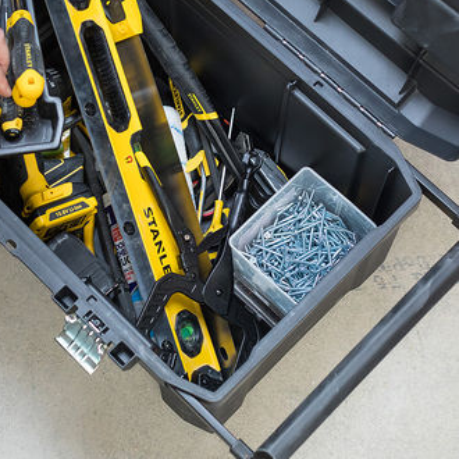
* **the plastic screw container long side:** 0.16 m.
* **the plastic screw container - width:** 0.11 m.
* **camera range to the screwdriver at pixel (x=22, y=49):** 1.49 m.
